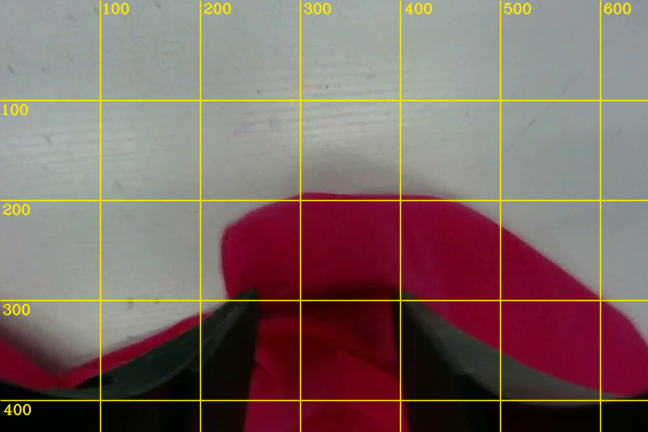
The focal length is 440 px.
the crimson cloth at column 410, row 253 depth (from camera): 209 mm.
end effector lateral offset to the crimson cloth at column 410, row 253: 40 mm right.
